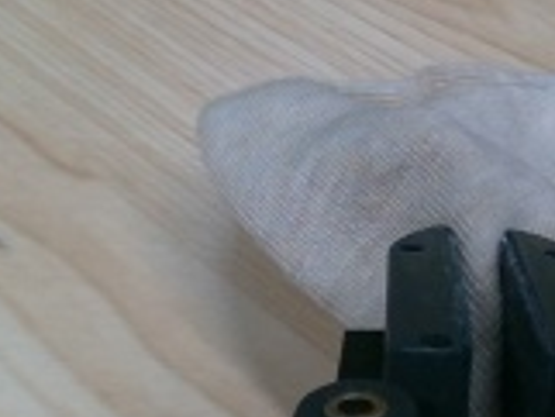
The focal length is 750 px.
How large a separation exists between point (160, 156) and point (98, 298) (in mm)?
33

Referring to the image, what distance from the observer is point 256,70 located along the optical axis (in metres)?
0.17

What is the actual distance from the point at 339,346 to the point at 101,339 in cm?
4.4

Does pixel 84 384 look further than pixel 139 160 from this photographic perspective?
No

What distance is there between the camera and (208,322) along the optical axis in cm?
14.4

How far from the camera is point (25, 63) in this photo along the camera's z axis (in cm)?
18.1

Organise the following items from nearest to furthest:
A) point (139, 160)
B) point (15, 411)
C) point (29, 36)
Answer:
point (15, 411)
point (139, 160)
point (29, 36)

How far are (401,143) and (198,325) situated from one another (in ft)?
0.18

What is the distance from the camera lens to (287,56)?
0.17 meters

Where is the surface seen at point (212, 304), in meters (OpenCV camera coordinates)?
(-0.012, 0.018, 0.145)

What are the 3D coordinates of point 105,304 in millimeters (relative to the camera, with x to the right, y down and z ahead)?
(-31, 18, 148)

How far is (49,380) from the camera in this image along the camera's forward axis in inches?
5.55

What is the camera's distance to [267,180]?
0.367 feet

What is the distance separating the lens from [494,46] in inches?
6.77

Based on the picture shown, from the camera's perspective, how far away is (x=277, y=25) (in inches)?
7.11

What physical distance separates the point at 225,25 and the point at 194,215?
0.05 metres

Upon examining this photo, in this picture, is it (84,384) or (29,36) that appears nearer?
(84,384)

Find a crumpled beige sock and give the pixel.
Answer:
(463, 156)
